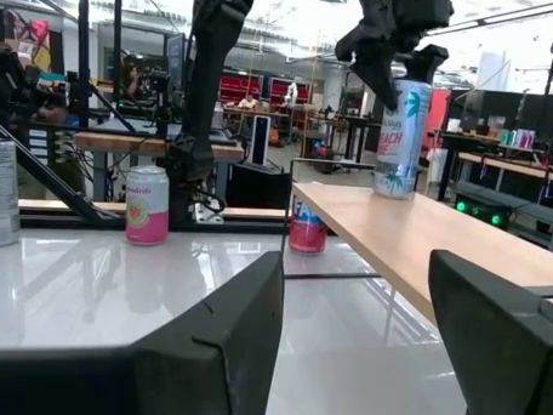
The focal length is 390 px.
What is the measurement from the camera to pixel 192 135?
0.708 meters

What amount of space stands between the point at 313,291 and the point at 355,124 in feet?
13.449

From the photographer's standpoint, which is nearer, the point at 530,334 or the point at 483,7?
the point at 530,334

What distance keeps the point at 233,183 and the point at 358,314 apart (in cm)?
212.5

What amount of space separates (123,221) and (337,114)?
13.322 feet

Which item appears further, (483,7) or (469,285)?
(483,7)

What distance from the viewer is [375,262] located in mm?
313

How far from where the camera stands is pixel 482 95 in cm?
390.5

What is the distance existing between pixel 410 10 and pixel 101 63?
3.625m

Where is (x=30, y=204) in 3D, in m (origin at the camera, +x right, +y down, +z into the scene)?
(-0.438, -0.005, 0.751)

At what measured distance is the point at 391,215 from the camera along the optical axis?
441 millimetres

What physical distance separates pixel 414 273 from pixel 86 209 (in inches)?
24.00

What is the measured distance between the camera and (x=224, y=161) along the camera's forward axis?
1.964 meters

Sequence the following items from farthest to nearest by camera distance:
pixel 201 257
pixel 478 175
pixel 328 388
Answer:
pixel 478 175 → pixel 201 257 → pixel 328 388

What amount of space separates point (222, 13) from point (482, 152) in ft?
11.715

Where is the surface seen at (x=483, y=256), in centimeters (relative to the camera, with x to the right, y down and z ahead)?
(18.3, 4.4, 33.0)

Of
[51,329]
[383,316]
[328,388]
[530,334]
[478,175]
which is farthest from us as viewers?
[478,175]

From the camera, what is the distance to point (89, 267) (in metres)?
0.578

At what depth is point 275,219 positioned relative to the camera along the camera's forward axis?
2.767 ft

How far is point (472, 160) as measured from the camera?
11.370ft

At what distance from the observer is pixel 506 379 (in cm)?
6.7

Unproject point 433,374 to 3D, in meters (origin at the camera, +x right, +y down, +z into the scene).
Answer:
(0.166, 0.176, 0.397)
